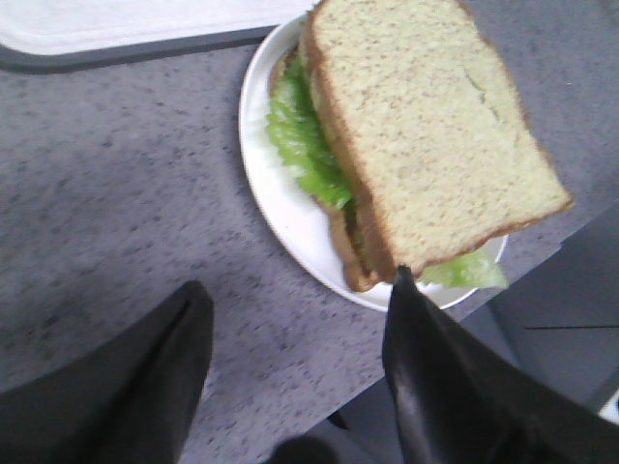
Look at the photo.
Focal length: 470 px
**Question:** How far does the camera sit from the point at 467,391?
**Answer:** The camera is 3.1in from the point at 467,391.

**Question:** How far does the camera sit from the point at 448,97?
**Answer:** The camera is 9.2in from the point at 448,97.

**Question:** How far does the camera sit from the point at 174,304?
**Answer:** The camera is 4.1in from the point at 174,304.

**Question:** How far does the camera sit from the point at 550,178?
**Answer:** The camera is 9.7in from the point at 550,178.

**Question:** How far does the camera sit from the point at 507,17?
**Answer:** The camera is 15.3in from the point at 507,17.

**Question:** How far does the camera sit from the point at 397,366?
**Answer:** The camera is 4.3in from the point at 397,366.

